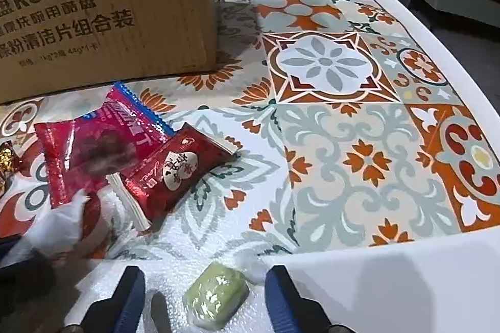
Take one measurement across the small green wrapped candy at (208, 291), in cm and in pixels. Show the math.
Real span ≈ 2.1 cm
Edge pixels: (194, 280), (235, 313)
Span in pixels = √((235 - 194)² + (313 - 280)²) = 53 px
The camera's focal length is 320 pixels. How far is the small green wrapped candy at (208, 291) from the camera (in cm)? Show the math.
Distance from the camera = focal length · real span / span in pixels = 320 · 2.1 / 53 = 12.7 cm
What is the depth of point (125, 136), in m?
0.162
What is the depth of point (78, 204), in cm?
13.4
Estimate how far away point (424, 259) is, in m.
0.119
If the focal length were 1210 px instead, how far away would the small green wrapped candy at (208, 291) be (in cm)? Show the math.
Distance from the camera = focal length · real span / span in pixels = 1210 · 2.1 / 53 = 47.9 cm
